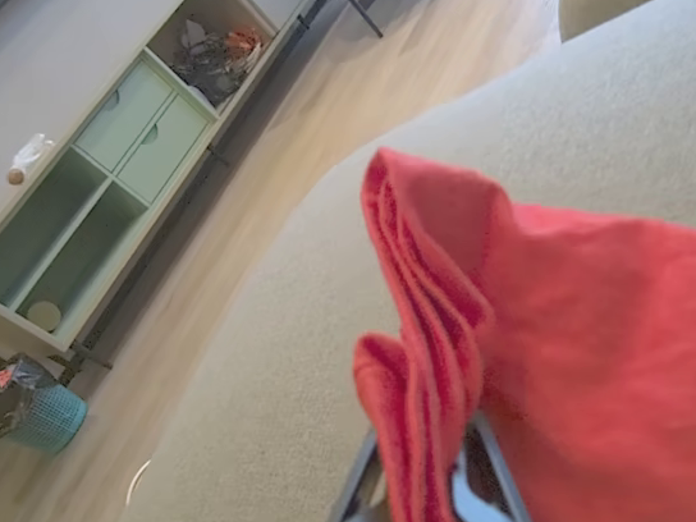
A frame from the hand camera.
Prompt: Estimate the camera's range to the spot at 210,82.
A. 14.2 ft
B. 5.6 ft
C. 8.9 ft
D. 22.6 ft
Response: C. 8.9 ft

Prompt: I'd like to know the distance between the spot at 268,347 and the spot at 380,26.
A. 9.9 ft
B. 14.2 ft
C. 4.8 ft
D. 6.9 ft
Response: D. 6.9 ft

Prompt: Work out how far the spot at 22,15 is from the camera's viewpoint.
A. 19.3 ft
B. 8.4 ft
C. 12.7 ft
Response: B. 8.4 ft

Prompt: Which object has the greater depth, the spot at 268,347 or the spot at 77,259?
A. the spot at 268,347
B. the spot at 77,259
Response: B. the spot at 77,259

Prompt: Could you estimate how far the spot at 466,19 is from the camera?
A. 2.2 ft
B. 9.7 ft
C. 3.7 ft
D. 6.0 ft
Response: D. 6.0 ft

